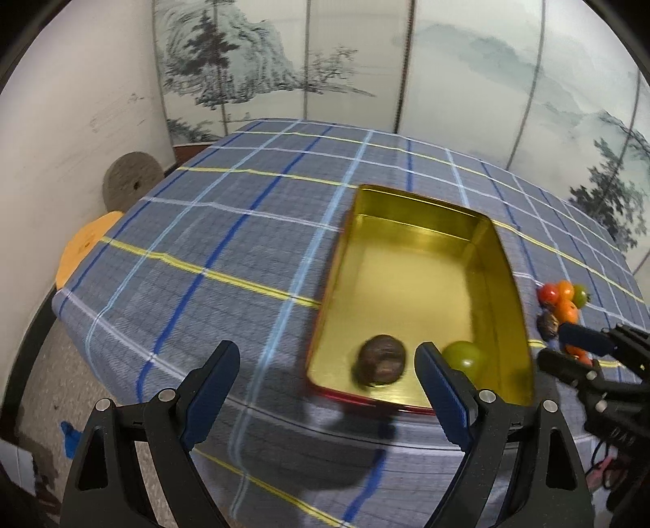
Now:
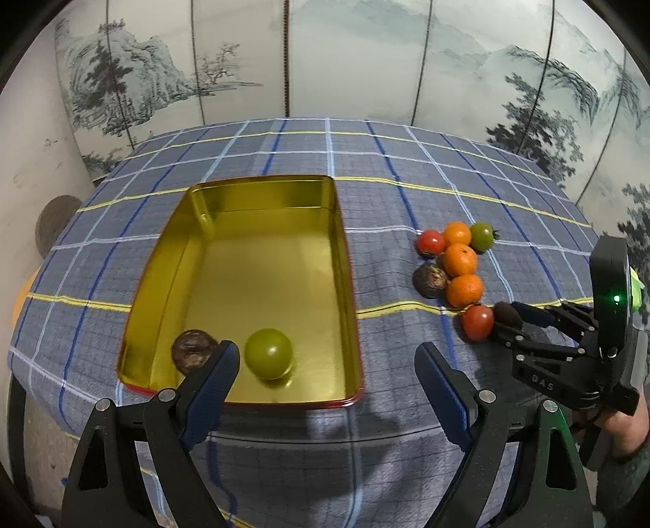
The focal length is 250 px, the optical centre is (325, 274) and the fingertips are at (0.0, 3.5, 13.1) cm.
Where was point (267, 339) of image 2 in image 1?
[463, 352]
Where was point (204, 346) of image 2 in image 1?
[399, 353]
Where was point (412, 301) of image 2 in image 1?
[538, 340]
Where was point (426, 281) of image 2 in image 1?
[548, 326]
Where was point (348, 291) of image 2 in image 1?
[510, 323]
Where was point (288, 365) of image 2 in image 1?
[479, 379]
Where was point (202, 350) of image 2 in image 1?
[398, 357]
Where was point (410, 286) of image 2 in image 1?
[535, 328]
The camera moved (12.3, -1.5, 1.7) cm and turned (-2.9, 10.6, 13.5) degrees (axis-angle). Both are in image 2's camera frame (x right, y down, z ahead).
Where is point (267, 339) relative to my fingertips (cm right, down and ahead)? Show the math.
Same point in image 1: (463, 352)
Lens distortion: too large to triangulate
Depth ≈ 16.3 cm
Right of the camera ≈ -3.9 cm
Down from the camera ≈ 4.4 cm
From the fingertips = (right, down, depth) - fingertips = (-3.9, 4.4, 16.3) - (0.0, 3.5, 13.1) = (-3.9, 0.9, 3.2) cm
If I closed now, would that point be between the fingertips? no
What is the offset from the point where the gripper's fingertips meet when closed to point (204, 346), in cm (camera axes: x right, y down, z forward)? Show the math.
Same point in image 1: (399, 353)
Lens distortion: too large to triangulate
Depth ≈ 16.3 cm
Right of the camera ≈ -9.0 cm
Down from the camera ≈ 5.3 cm
From the fingertips = (right, down, depth) - fingertips = (-9.0, 5.3, 16.3) - (0.0, 3.5, 13.1) = (-9.0, 1.8, 3.2) cm
If I closed now, would that point be between the fingertips? no
